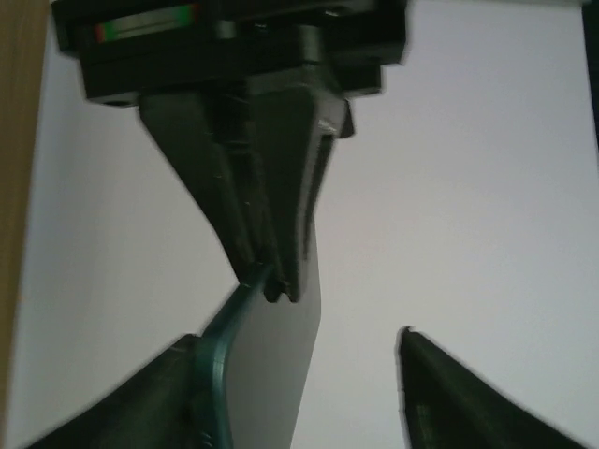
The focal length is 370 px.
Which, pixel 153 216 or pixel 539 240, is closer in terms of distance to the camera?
pixel 153 216

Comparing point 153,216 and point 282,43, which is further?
point 153,216

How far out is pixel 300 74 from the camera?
9.2 centimetres

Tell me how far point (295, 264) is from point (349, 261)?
0.470 metres

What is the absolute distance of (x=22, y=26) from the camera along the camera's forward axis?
0.510 m

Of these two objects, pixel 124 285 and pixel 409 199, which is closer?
pixel 124 285

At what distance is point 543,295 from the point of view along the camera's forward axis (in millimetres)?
607

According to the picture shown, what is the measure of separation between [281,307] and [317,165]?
0.056 metres

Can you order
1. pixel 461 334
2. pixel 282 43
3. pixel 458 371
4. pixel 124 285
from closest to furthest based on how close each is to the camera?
pixel 458 371, pixel 282 43, pixel 124 285, pixel 461 334

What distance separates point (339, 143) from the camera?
2.009 feet

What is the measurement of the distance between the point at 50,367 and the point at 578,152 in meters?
0.939

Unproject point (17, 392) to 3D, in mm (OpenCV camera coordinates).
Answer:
(-401, 235, 512)

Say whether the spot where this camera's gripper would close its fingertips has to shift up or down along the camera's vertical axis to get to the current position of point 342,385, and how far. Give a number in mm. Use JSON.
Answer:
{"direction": "down", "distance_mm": 211}

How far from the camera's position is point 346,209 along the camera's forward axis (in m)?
0.596

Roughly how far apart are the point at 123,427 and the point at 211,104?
0.276ft

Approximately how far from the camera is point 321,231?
0.586m

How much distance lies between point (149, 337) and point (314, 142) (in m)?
0.531

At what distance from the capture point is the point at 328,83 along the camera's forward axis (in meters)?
0.106

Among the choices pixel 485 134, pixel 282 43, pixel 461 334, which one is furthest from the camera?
pixel 485 134

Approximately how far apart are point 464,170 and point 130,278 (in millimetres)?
571

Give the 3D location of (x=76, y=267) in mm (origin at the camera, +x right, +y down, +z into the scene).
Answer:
(-339, 62, 547)

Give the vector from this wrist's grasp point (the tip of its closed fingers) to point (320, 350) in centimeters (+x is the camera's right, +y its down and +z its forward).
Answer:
(2.9, 15.7, 46.4)

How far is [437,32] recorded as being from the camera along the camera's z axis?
659 millimetres

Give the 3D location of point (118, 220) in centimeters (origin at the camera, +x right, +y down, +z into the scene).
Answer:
(-28.1, -0.9, 56.1)

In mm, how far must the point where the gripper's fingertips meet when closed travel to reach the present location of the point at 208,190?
56

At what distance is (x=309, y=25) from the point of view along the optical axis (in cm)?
9.2

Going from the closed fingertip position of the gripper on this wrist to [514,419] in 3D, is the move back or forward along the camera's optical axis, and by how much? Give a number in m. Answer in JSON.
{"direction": "back", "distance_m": 0.042}
